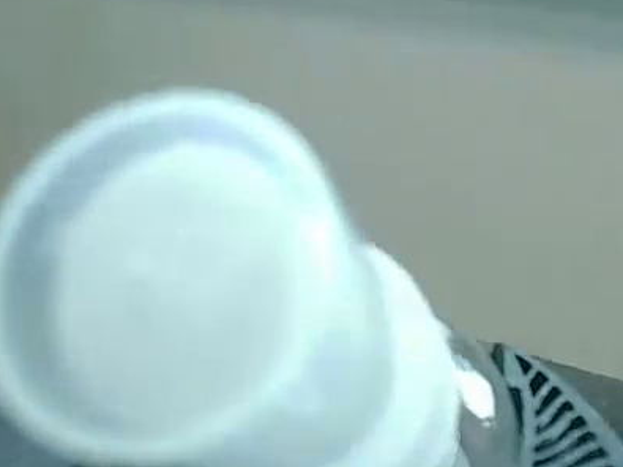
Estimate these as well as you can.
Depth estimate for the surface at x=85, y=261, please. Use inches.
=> 2.4 in
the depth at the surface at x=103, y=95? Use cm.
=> 55.2 cm
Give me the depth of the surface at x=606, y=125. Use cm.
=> 40.4 cm
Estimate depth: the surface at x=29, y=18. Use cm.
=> 56.7 cm
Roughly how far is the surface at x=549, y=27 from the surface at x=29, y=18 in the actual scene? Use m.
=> 0.396 m
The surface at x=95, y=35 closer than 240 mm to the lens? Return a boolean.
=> False
